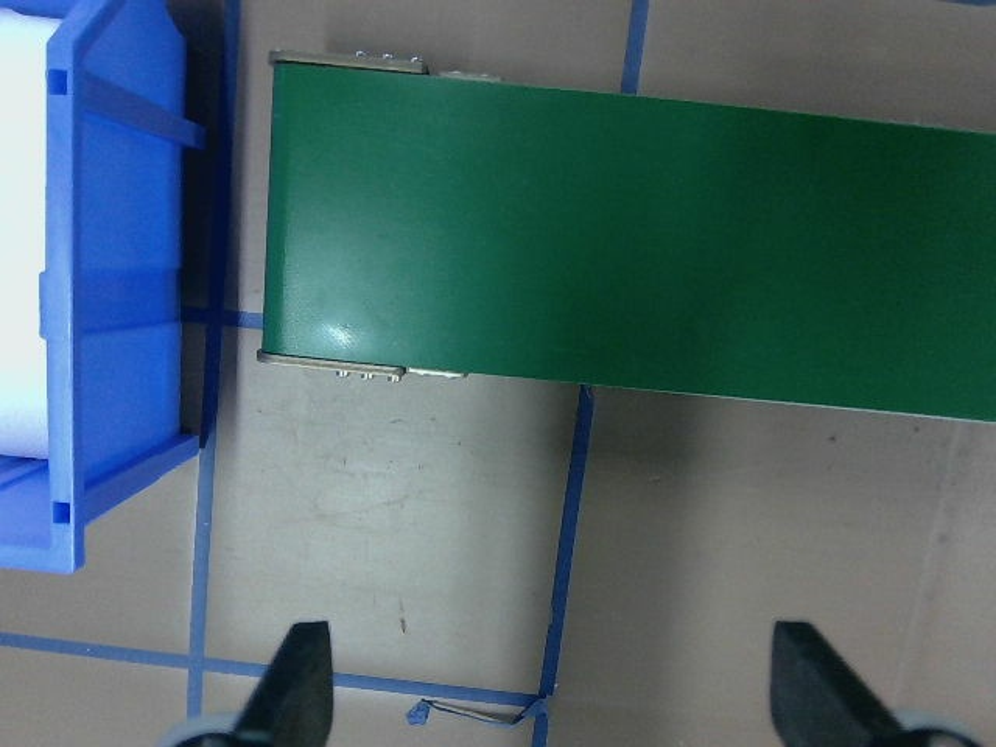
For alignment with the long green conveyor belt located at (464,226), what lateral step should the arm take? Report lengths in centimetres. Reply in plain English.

To line the gripper up with the long green conveyor belt, it needs to move 3.4cm to the left.

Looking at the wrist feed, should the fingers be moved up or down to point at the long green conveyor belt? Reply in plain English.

In the wrist camera frame, the gripper points at the long green conveyor belt by going up.

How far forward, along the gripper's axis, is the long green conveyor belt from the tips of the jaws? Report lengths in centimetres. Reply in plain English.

The fingertips would come level with the long green conveyor belt after a forward move of 23.3cm.

